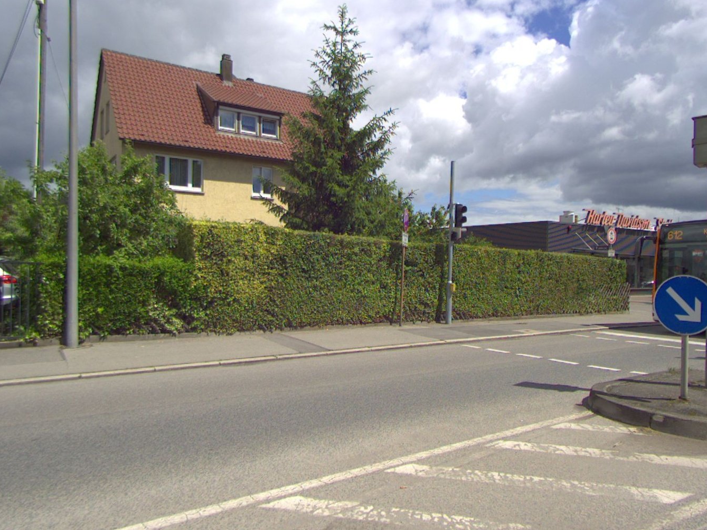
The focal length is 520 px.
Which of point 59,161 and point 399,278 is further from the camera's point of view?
point 399,278

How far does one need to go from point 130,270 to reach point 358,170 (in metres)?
8.30

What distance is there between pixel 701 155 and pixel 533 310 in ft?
36.9

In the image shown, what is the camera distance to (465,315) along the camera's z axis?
14891 millimetres

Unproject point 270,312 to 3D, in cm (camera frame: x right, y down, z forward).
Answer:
(-181, 98, 1117)

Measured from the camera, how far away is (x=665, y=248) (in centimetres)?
1517

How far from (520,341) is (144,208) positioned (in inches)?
326

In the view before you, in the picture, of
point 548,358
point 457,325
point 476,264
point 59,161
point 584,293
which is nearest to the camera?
point 548,358

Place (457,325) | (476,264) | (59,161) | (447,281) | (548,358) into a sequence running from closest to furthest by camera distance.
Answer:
(548,358) < (59,161) < (457,325) < (447,281) < (476,264)

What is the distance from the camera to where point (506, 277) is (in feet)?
52.3

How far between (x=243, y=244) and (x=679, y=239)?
38.3 feet

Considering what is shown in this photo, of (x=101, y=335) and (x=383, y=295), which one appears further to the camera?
(x=383, y=295)

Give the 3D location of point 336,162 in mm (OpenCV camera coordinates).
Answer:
(-557, -3116, 16544)

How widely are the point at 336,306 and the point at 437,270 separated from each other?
11.3 feet

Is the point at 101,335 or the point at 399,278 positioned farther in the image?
the point at 399,278

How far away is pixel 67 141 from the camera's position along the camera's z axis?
8.68 metres

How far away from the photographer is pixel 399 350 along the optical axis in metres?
9.58

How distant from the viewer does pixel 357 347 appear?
980 cm

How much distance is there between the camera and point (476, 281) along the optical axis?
1512 cm

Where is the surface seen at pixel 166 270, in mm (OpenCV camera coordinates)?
(-3576, 88, 9845)

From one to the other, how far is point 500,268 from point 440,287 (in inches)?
97.8

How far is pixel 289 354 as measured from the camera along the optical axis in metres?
9.00

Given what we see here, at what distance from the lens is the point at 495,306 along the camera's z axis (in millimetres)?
15641
